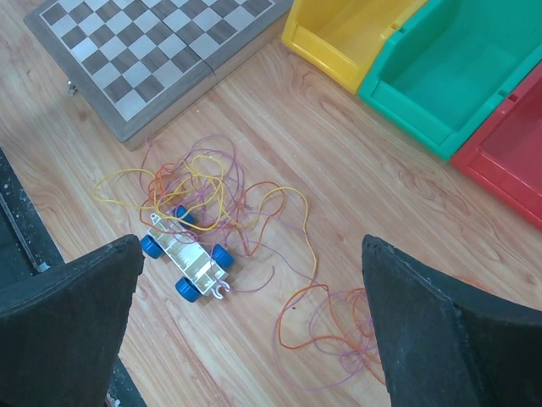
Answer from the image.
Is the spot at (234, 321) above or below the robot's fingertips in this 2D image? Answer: Below.
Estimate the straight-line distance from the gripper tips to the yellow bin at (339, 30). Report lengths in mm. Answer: About 411 mm.
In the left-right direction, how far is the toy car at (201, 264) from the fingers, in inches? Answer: Left: 2.2 in.
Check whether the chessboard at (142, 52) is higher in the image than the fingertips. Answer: Yes.
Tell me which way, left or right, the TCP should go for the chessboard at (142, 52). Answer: Left.
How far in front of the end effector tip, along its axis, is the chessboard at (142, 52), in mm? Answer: About 371 mm.
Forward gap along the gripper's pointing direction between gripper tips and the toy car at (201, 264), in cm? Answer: About 10.8 cm.
